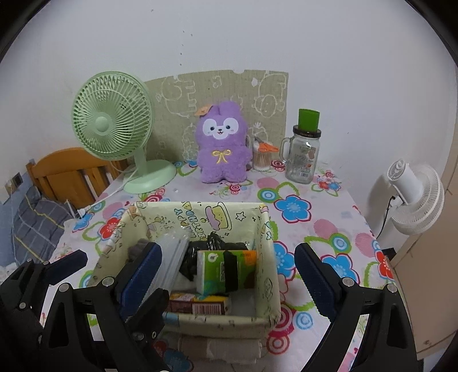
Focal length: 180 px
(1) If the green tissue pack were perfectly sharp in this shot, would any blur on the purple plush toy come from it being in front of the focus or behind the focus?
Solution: behind the focus
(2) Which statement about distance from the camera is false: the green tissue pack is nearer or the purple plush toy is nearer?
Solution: the purple plush toy is nearer
